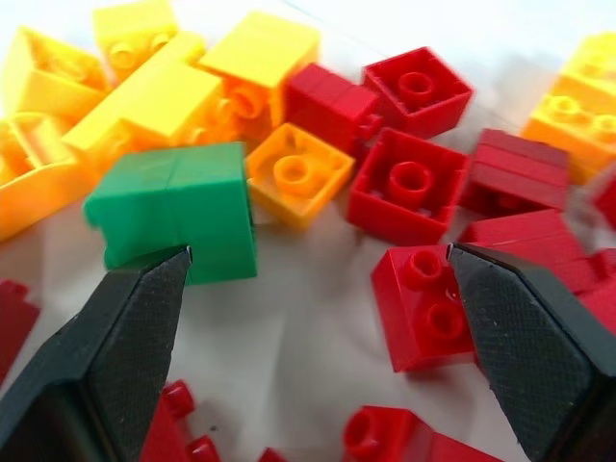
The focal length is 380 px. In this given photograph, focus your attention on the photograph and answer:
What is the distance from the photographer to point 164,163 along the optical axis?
0.358ft

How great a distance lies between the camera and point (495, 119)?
0.557 feet

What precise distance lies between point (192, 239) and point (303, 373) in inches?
2.05

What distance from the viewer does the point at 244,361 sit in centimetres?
11.6

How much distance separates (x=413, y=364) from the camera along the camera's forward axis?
0.340 feet

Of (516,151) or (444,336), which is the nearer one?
(444,336)

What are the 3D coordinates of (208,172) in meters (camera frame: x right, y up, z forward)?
(-0.025, 0.016, 0.102)

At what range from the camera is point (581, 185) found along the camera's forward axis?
0.149m

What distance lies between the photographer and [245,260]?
111 millimetres

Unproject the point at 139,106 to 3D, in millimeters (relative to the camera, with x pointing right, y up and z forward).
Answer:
(-52, 40, 121)

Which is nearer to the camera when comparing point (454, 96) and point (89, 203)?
point (89, 203)

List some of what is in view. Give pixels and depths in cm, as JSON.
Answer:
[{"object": "green block", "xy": [178, 207], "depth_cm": 9.8}]

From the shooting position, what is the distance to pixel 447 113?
0.145 m

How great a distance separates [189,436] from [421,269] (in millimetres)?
81

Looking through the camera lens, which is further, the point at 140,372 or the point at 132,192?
the point at 132,192

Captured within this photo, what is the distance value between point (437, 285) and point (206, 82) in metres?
0.098

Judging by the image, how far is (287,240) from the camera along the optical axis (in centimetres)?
13.4

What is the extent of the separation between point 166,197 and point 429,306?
0.076 metres
